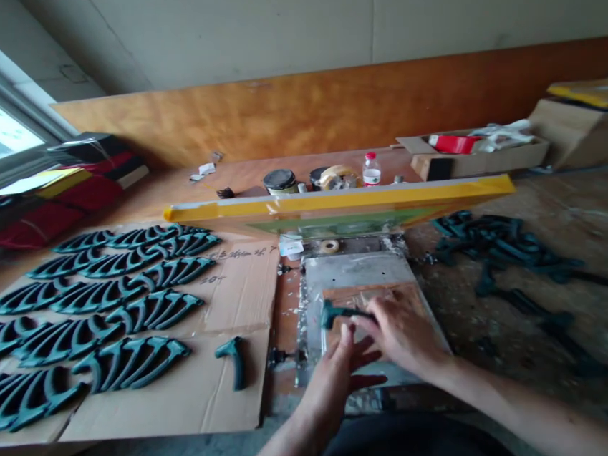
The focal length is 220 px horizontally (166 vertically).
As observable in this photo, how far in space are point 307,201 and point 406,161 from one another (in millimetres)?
1092

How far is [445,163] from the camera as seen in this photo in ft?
2.363

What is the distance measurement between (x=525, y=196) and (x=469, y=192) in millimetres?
873

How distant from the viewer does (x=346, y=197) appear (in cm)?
15.4

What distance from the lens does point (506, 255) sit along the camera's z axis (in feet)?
1.740

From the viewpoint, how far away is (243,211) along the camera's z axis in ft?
0.550

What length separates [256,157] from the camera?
1.300 metres

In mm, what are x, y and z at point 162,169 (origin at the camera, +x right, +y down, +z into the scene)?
(-917, -505, 1473)

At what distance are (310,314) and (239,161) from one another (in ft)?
3.989

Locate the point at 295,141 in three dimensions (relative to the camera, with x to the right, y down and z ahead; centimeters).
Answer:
(-4.6, -63.5, 116.9)

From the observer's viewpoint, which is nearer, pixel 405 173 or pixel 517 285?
pixel 517 285

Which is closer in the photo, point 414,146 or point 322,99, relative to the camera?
point 414,146

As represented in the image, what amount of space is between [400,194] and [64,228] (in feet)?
4.979

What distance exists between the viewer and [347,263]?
55.0 cm

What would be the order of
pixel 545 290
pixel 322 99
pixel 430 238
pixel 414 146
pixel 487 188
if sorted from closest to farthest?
1. pixel 487 188
2. pixel 545 290
3. pixel 430 238
4. pixel 414 146
5. pixel 322 99

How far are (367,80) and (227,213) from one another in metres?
1.082

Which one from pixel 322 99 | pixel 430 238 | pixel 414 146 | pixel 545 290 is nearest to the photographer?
pixel 545 290

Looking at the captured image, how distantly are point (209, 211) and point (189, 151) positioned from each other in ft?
4.605

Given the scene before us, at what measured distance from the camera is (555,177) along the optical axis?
76.8 cm

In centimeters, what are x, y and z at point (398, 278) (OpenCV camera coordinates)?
(21.5, 15.0, 49.6)

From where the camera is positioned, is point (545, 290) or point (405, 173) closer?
point (545, 290)

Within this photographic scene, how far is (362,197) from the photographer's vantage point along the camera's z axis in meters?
0.153

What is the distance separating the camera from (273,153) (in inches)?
49.31
